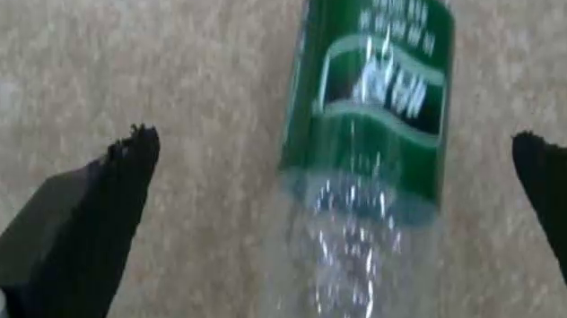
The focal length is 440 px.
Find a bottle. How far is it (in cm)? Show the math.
Pixel: (353, 214)
Endpoints: (281, 151), (441, 176)
Span in pixels = √((441 − 281)² + (176 − 151)²) = 162 px
Physical span ≈ 5.4 cm
Depth = focal length × physical span ÷ span in pixels = 440 × 5.4 ÷ 162 = 14.7 cm
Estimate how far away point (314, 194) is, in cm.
14.1
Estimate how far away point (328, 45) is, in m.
0.148
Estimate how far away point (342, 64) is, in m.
0.144
